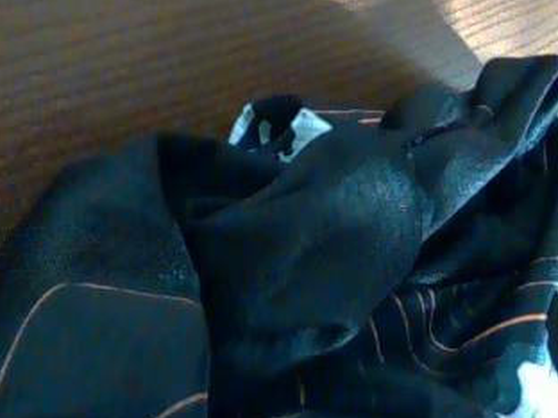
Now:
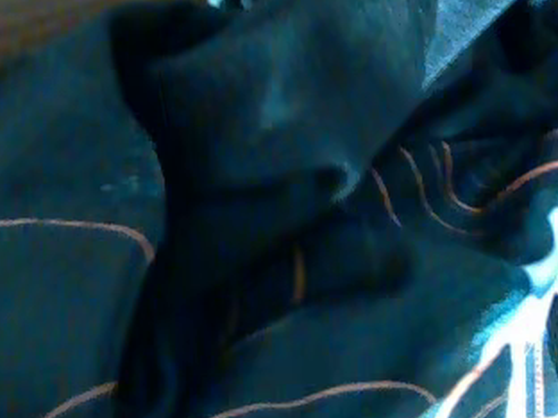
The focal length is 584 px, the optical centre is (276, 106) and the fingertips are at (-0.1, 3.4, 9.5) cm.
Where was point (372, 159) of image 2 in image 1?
[370, 313]
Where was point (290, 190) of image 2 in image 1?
[302, 335]
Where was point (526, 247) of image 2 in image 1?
[498, 397]
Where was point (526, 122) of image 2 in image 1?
[501, 264]
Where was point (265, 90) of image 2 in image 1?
[285, 255]
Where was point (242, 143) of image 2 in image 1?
[264, 296]
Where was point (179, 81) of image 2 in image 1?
[214, 234]
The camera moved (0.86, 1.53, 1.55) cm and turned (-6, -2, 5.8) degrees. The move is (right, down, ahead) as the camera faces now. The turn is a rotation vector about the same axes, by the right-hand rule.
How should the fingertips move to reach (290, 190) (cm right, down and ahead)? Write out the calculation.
In image 1: (302, 335)
Lens distortion: small
With the camera's turn undone = (302, 335) rotated by (6, 2, -5.8) degrees = (340, 263)
Shift in y = 263 - 190 = 73 px
Pixels from centre = 263 - 106 = 157 px
Depth = (focal length · move down - pixels from centre · move ahead) / shift = (584 · 1.53 - 157 · 1.55) / 73 = (893.52 - 243.35) / 73 = 650.17 / 73 = 8.9 cm
Right of the camera = (x - centre x) · depth / focal length = (290 - 276) · 8.9 / 584 = 0.2 cm
Down from the camera = (y - centre y) · depth / focal length = (190 - 106) · 8.9 / 584 = 1.3 cm
From the fingertips = (right, down, depth) - fingertips = (0.2, 1.3, 8.9) - (-0.1, 3.4, 9.5) = (0.3, -2.1, -0.6) cm
Would closing now pinch that exact spot? no
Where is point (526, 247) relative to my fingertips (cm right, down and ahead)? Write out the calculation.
In image 1: (498, 397)
Lens distortion: small
With the camera's turn undone = (498, 397) rotated by (6, 2, -5.8) degrees = (536, 304)
Shift in y = 304 - 247 = 57 px
Pixels from centre = 304 - 106 = 198 px
Depth = (focal length · move down - pixels from centre · move ahead) / shift = (584 · 1.53 - 198 · 1.55) / 57 = (893.52 - 306.9) / 57 = 586.62 / 57 = 10.3 cm
Right of the camera = (x - centre x) · depth / focal length = (526 - 276) · 10.3 / 584 = 4.4 cm
Down from the camera = (y - centre y) · depth / focal length = (247 - 106) · 10.3 / 584 = 2.5 cm
From the fingertips = (right, down, depth) - fingertips = (4.4, 2.5, 10.3) - (-0.1, 3.4, 9.5) = (4.5, -0.9, 0.8) cm
Would closing now pinch that exact spot? maybe
